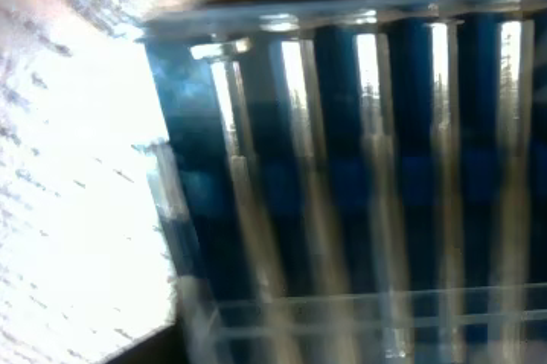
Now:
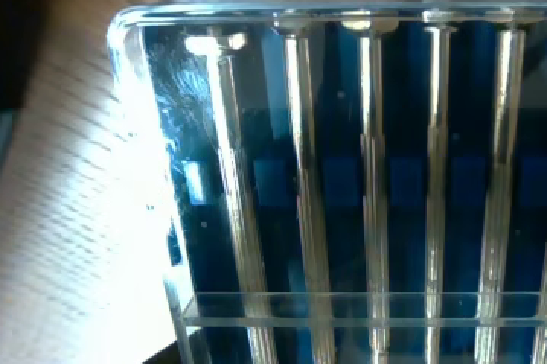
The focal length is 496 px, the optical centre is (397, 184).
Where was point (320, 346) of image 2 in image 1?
moved
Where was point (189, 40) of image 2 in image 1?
moved
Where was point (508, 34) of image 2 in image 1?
moved
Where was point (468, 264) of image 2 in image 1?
moved
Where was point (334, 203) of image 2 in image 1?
moved
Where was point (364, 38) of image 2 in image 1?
moved
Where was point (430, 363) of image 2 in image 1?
moved
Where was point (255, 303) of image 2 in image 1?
moved
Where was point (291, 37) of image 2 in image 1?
moved
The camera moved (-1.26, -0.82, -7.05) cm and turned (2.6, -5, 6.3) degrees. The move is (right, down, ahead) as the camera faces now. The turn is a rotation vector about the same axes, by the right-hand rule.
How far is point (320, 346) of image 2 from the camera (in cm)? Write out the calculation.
In image 1: it moved, so can't triangulate
Depth ≈ 7.2 cm
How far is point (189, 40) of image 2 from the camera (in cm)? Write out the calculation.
In image 1: it moved, so can't triangulate
Depth ≈ 5.9 cm
